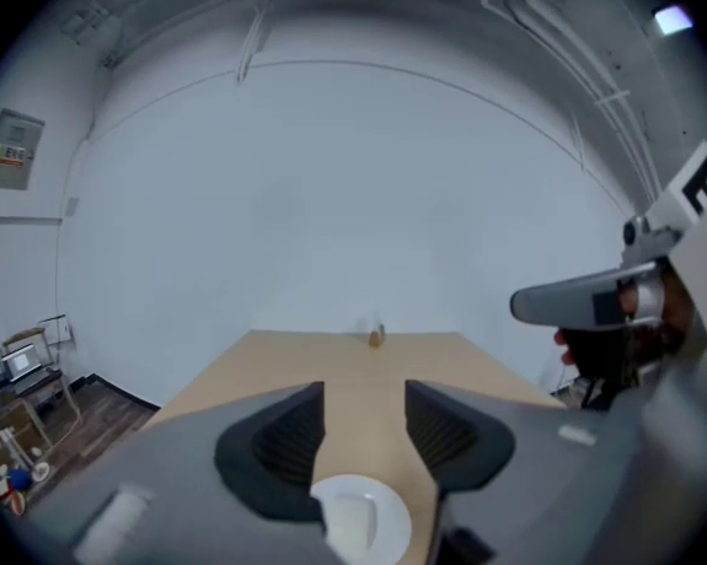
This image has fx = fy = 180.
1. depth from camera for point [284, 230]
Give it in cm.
About 69.5 centimeters.
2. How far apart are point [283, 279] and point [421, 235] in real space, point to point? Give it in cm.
About 59.5 centimeters.
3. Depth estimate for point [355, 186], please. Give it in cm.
About 69.4 centimeters.
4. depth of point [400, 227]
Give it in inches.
About 28.8 inches.
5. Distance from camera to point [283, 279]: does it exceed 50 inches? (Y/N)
N.
